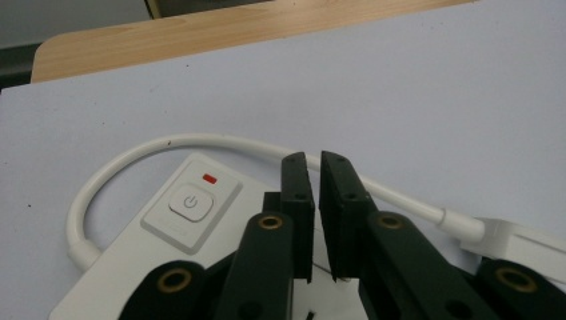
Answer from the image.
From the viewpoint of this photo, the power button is 12.6cm away.
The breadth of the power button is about 1.7cm.
